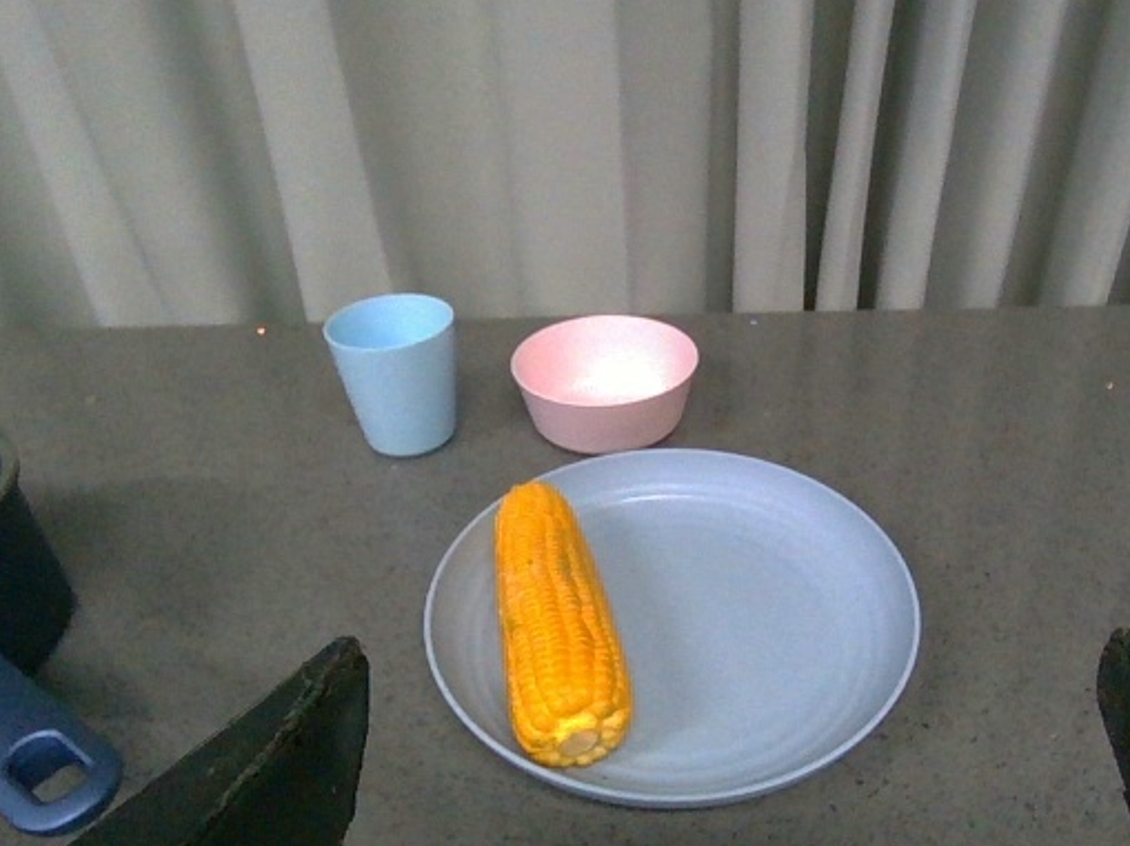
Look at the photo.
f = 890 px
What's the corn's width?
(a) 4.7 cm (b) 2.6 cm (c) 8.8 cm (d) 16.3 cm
a
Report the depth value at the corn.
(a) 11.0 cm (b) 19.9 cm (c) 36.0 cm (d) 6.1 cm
c
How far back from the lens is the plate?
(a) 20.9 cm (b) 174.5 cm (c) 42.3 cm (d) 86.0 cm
c
